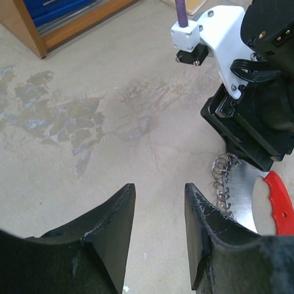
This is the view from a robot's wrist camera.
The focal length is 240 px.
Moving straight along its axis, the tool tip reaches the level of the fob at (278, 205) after 7.1 cm.
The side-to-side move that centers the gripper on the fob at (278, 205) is 14.6 cm to the right.
